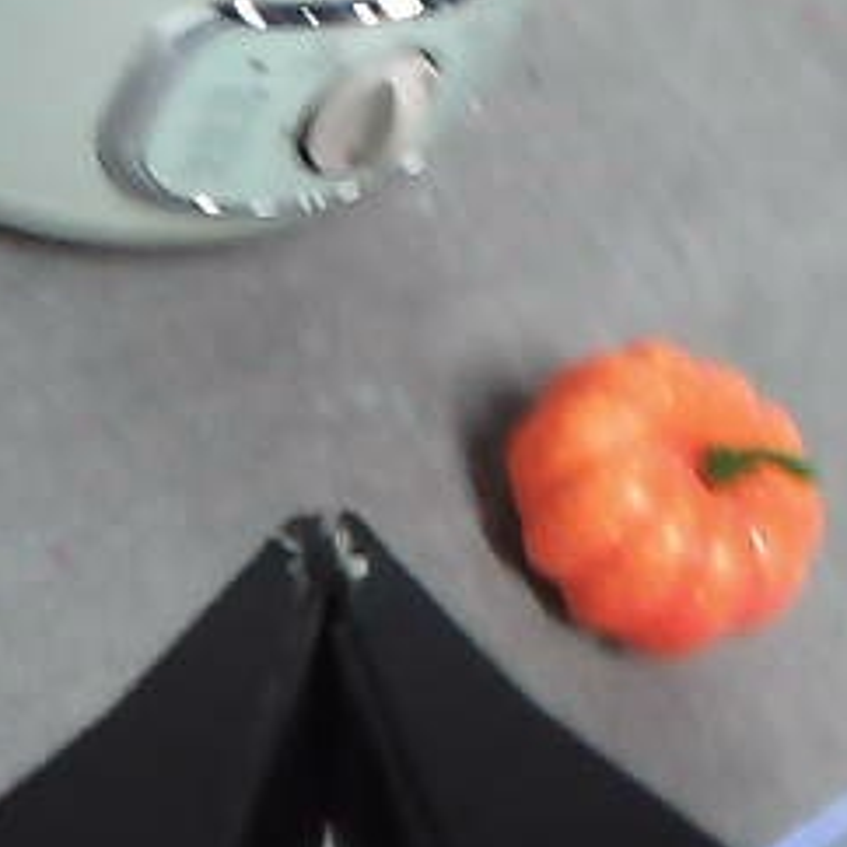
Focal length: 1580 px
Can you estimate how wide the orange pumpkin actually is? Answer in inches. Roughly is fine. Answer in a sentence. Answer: The orange pumpkin measures 3 inches across.
